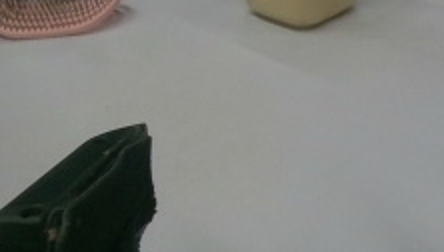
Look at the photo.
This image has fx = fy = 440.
> Which of the spot at x=335, y=34 or the spot at x=186, y=154 is the shorter distance from the camera?
spot at x=186, y=154
> Check whether the distance from the camera to the spot at x=237, y=141 is below 10 cm.
no
> Check whether the distance from the camera to the spot at x=247, y=132 exceeds 50 cm.
no
> Say whether the spot at x=346, y=0 sits closer to the lens than the spot at x=245, y=119 does.
no
> How far into the scene is the spot at x=179, y=78, counting from the camera? Report lengths in centimeters.
31.8
> What's the spatial distance between the spot at x=179, y=78 and the spot at x=335, y=34? Report lengths in centimeters.
13.1
